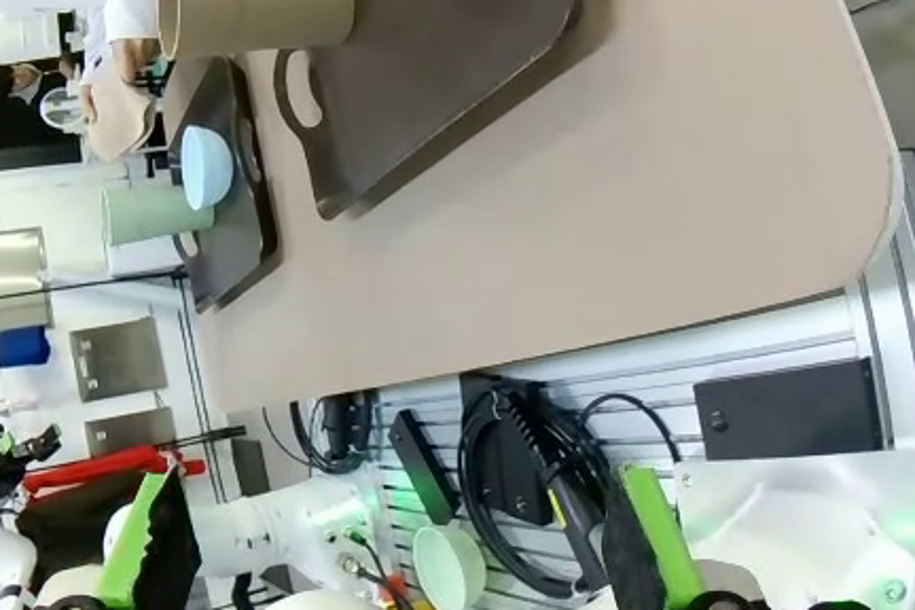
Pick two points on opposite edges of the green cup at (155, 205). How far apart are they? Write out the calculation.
True size ≈ 7.7 cm
Endpoints: (153, 184), (160, 237)
Apparent size = √((160 − 153)² + (237 − 184)²) = 53 px
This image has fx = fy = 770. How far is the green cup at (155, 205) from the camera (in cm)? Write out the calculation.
Distance from the camera = focal length × true size / apparent size = 770 × 7.7 / 53 = 111.9 cm
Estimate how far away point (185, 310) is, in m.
4.762
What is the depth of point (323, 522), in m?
1.089
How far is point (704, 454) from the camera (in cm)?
56.1
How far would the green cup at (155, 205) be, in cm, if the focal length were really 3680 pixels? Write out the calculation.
Distance from the camera = focal length × true size / apparent size = 3680 × 7.7 / 53 = 534.6 cm
